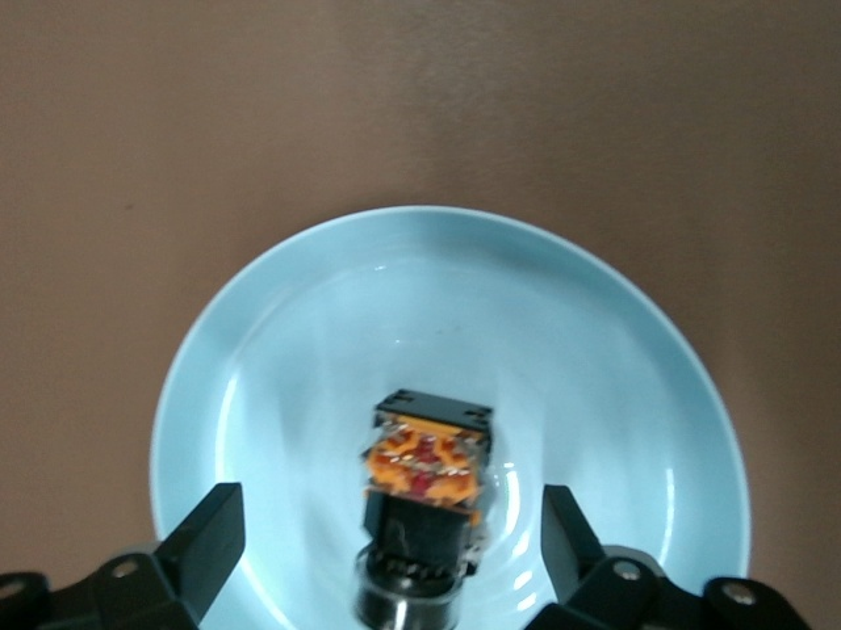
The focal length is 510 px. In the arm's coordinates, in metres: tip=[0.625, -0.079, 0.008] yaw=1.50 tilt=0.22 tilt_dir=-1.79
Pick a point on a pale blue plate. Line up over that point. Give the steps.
Pale blue plate: pixel (468, 305)
Spot straight below the gripper: (392, 512)
Error right in the picture ≈ 0.024 m
Error up in the picture ≈ 0.066 m
Picture right, in the arm's axes = (cos(yaw), sin(yaw)) = (cos(1.50), sin(1.50)) = (0.071, 0.997)
Picture up, in the arm's axes = (-sin(yaw), cos(yaw)) = (-0.997, 0.071)
Move = error right × picture right + error up × picture up = 0.024 × (0.071, 0.997) + 0.066 × (-0.997, 0.071) = (-0.064, 0.029) m
Goal = tip + move = (0.625, -0.079) + (-0.064, 0.029) = (0.561, -0.050) m
Length of the move = √((-0.064)² + 0.029²) = 0.070 m
Lined up to begin with (within 0.02 m)? 0.070 ≥ 0.02, so no
